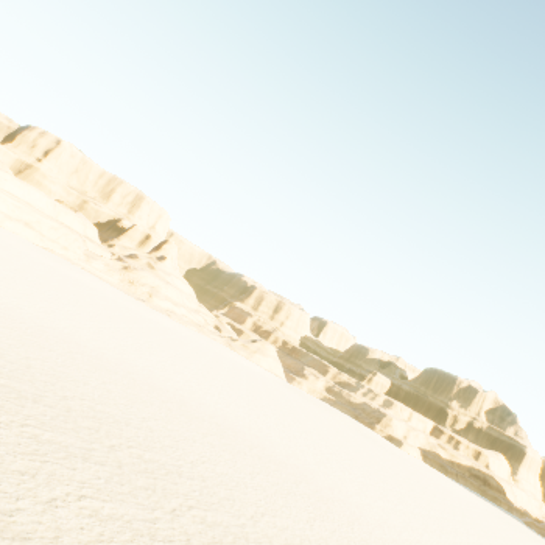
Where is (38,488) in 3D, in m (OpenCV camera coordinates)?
(-5.23, 5.02, 11.83)

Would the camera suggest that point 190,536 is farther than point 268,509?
No

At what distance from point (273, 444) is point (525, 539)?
49.2 metres

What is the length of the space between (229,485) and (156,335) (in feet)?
130

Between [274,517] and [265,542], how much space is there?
280 cm

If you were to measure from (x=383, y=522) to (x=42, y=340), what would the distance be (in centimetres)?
2033

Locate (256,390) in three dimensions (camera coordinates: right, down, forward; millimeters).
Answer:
(-1559, 14098, 57920)

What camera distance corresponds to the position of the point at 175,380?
35.2 metres

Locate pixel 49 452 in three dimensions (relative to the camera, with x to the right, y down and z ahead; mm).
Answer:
(-5868, 4953, 13996)

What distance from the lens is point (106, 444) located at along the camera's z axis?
16.7 m

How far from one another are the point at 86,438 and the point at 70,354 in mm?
11179

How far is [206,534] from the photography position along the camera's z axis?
13.6 m

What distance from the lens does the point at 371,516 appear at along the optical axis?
85.1 ft

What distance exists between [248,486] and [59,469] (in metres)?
8.76

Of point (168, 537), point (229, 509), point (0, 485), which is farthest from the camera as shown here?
point (229, 509)

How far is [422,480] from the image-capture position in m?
60.7

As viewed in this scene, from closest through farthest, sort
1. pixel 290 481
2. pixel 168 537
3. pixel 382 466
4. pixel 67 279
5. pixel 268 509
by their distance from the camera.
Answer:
pixel 168 537, pixel 268 509, pixel 290 481, pixel 382 466, pixel 67 279

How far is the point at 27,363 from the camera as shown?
69.4ft

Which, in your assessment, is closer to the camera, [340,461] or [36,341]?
[36,341]

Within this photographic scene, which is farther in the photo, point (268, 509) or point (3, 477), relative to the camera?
point (268, 509)

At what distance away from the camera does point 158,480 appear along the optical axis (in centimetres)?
1581

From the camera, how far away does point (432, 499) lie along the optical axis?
47.2 metres

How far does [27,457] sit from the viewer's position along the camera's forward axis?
13120 millimetres
